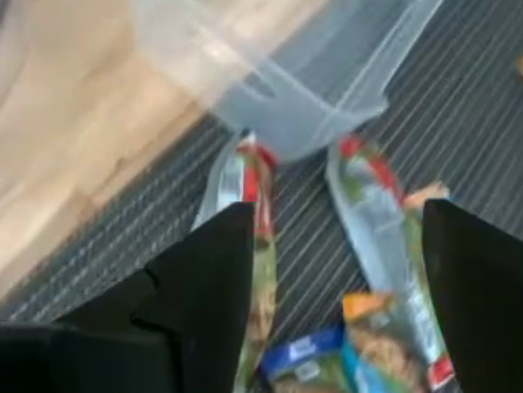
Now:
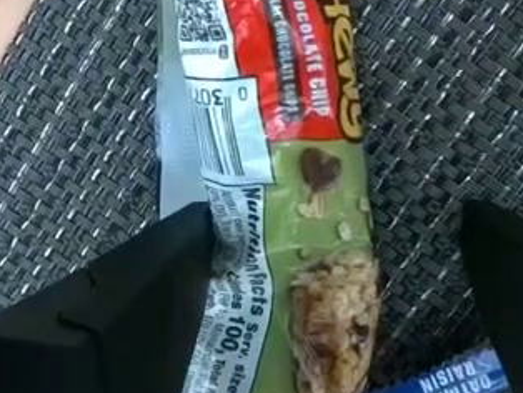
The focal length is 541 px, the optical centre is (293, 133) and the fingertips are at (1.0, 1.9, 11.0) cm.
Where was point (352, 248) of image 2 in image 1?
[272, 272]
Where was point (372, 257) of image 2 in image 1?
[278, 279]
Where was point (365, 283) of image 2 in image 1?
[271, 294]
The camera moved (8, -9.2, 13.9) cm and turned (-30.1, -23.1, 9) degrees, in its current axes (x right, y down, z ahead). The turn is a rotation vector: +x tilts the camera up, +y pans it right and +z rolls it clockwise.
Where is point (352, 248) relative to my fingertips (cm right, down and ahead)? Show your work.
Same point in image 1: (272, 272)
Lens distortion: small
With the camera's turn undone = (272, 272) rotated by (30.1, 23.1, -9) degrees = (505, -40)
Parallax in y = -40 - 248 = -288 px
Pixels from centre = -40 - 133 = -173 px
Depth = (focal length * move down - pixels from centre * move ahead) / parallax = (541 * (-9.2) - (-173) * 13.9) / (-288) = (-4977.2 - (-2404.7)) / (-288) = -2572.5 / (-288) = 8.9 cm
Right of the camera = (x - centre x) * depth / focal length = (352 - 293) * 8.9 / 541 = 1.0 cm
Down from the camera = (y - centre y) * depth / focal length = (248 - 133) * 8.9 / 541 = 1.9 cm
From the fingertips = (right, down, depth) - fingertips = (1.0, 1.9, 8.9) - (1.0, 1.9, 11.0) = (0.0, 0.0, -2.1) cm
Between the fingers? yes
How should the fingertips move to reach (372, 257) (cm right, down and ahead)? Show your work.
Same point in image 1: (278, 279)
Lens distortion: small
With the camera's turn undone = (278, 279) rotated by (30.1, 23.1, -9) degrees = (512, -33)
Parallax in y = -33 - 257 = -290 px
Pixels from centre = -33 - 133 = -166 px
Depth = (focal length * move down - pixels from centre * move ahead) / parallax = (541 * (-9.2) - (-166) * 13.9) / (-290) = (-4977.2 - (-2307.4)) / (-290) = -2669.8 / (-290) = 9.2 cm
Right of the camera = (x - centre x) * depth / focal length = (372 - 293) * 9.2 / 541 = 1.3 cm
Down from the camera = (y - centre y) * depth / focal length = (257 - 133) * 9.2 / 541 = 2.1 cm
From the fingertips = (right, down, depth) - fingertips = (1.3, 2.1, 9.2) - (1.0, 1.9, 11.0) = (0.3, 0.2, -1.8) cm
Between the fingers? yes
